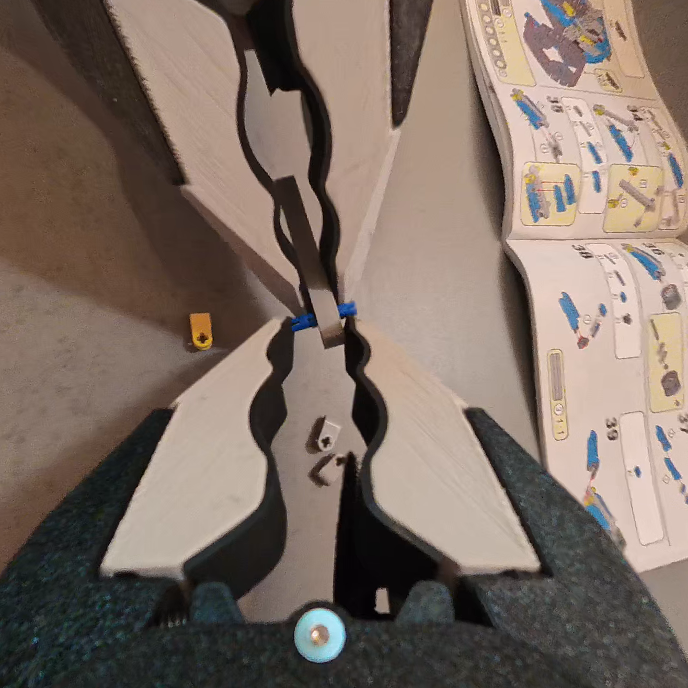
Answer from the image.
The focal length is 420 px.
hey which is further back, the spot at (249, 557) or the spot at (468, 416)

spot at (468, 416)

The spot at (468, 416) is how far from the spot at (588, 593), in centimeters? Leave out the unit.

3.9

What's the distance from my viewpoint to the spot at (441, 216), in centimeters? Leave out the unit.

23.0

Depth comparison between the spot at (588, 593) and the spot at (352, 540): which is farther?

spot at (352, 540)

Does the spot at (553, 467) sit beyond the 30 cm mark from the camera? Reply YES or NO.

NO

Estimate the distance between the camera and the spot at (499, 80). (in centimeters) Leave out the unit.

24.5

